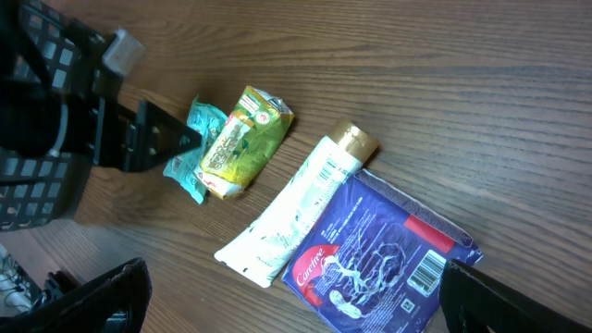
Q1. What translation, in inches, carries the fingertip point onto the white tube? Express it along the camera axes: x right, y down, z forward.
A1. (-1.5, 2.4, 8.7)

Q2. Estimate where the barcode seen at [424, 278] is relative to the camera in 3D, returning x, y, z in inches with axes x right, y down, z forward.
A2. (4.0, 3.5, 9.1)

